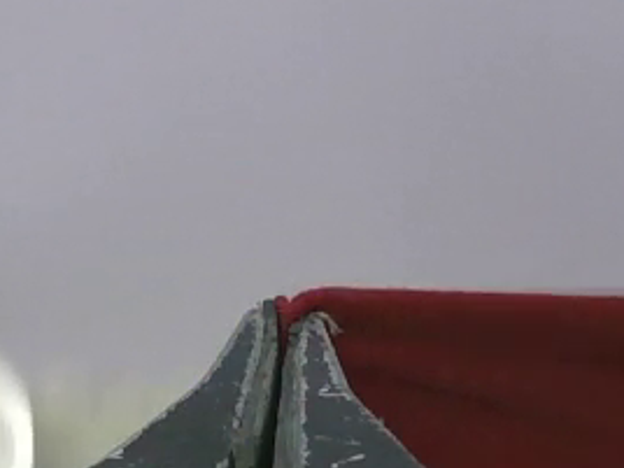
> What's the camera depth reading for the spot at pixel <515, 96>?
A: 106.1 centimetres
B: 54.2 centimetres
B
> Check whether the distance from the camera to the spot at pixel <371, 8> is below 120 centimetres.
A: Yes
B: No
A
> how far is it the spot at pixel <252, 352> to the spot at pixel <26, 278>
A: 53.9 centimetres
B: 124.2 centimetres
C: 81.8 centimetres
A
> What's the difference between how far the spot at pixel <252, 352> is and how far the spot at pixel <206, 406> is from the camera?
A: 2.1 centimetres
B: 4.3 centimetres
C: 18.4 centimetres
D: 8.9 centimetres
A
